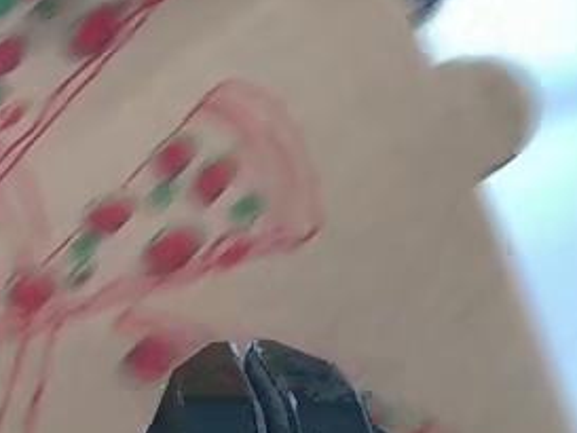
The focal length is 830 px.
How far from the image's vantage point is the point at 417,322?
105mm

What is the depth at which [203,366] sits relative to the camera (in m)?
0.086

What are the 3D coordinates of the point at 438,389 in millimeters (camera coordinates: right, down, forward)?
(17, 20, 99)

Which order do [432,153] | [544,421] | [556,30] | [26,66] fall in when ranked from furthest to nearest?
1. [556,30]
2. [26,66]
3. [432,153]
4. [544,421]

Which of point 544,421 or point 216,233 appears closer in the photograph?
point 544,421

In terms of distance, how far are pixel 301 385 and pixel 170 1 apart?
0.297 ft

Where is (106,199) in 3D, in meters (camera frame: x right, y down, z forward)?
(-0.029, -0.003, 0.130)

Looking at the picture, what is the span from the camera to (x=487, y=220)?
0.112 metres

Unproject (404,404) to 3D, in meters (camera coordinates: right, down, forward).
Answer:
(0.013, 0.022, 0.098)

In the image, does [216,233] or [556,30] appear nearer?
[216,233]

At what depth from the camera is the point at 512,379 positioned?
0.321 ft

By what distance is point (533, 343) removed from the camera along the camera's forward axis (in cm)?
10.0

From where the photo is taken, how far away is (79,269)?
0.125m

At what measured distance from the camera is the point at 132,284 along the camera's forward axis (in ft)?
0.396

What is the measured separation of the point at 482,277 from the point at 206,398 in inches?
1.75

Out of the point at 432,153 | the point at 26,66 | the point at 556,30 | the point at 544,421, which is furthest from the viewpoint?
the point at 556,30

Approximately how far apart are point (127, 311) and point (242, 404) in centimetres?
4.6

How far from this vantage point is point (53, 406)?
0.370ft

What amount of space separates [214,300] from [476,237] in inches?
1.40

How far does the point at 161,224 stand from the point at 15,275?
0.026 m

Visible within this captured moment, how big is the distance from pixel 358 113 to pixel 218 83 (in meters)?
0.024

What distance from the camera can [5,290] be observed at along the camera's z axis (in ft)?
0.415
